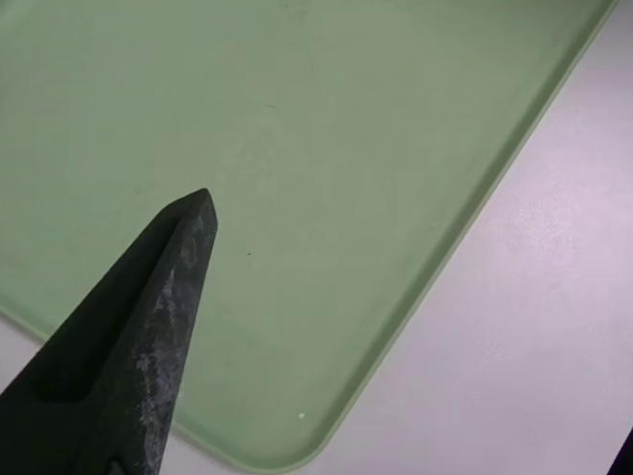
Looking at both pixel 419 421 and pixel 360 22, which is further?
pixel 360 22

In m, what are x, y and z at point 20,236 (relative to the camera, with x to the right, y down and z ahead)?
(-0.146, 0.000, 0.326)

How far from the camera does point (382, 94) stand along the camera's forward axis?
0.340 metres

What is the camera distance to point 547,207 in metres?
0.335

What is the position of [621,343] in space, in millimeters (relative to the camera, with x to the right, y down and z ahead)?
(172, 60, 327)

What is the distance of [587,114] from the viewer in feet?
1.123

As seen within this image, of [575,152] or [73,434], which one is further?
[575,152]

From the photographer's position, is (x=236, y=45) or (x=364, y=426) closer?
(x=364, y=426)

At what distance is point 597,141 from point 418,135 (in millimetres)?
107

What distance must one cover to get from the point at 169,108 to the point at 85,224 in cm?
7.3

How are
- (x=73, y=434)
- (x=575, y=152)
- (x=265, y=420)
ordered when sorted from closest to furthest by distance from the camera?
(x=73, y=434) < (x=265, y=420) < (x=575, y=152)

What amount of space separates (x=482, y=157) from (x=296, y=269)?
0.120 meters

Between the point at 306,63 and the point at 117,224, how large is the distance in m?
0.131

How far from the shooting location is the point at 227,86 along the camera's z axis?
0.338 meters

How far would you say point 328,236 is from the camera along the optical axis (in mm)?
330

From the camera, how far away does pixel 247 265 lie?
32.7cm

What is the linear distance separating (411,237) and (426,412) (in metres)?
0.094

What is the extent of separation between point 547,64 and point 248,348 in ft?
0.763

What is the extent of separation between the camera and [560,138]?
34.0 centimetres

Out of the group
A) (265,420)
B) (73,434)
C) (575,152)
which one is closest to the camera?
(73,434)

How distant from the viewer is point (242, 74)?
0.339 m

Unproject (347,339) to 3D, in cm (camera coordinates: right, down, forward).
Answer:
(1.8, 5.4, 32.4)

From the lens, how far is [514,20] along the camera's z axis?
347 millimetres
